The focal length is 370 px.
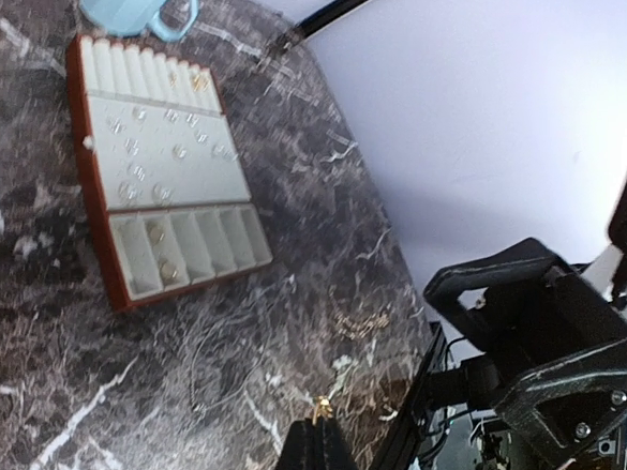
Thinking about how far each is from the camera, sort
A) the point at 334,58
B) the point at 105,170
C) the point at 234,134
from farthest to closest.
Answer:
the point at 334,58, the point at 234,134, the point at 105,170

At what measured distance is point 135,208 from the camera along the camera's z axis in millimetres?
221

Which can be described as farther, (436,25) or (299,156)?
(436,25)

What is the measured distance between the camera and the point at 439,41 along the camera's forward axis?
656mm

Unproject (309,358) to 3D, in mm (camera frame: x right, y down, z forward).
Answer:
(-4, 123, 353)

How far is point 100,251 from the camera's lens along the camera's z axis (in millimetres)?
205

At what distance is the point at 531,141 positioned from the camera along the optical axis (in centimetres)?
61.2

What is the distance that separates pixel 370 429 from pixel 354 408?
0.043 meters

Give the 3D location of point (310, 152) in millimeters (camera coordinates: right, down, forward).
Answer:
(-4, -118, 519)

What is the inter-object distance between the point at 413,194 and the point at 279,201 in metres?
0.419

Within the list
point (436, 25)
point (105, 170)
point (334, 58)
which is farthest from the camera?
point (334, 58)

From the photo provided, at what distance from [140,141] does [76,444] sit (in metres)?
0.205

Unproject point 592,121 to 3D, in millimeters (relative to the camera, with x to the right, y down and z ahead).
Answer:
(536, -219, 544)

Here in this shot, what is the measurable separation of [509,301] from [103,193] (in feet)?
0.786

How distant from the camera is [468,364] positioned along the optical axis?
51.1 cm

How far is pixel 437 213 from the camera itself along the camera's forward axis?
72.6cm

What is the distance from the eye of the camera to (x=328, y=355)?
1.251 ft

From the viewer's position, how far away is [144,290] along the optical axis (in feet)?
0.674

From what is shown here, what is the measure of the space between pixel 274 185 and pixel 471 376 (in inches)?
15.79

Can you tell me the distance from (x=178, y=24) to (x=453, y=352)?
79.1 centimetres

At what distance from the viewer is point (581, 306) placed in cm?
14.1

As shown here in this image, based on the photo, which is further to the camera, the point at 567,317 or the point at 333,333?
the point at 333,333

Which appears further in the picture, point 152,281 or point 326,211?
point 326,211
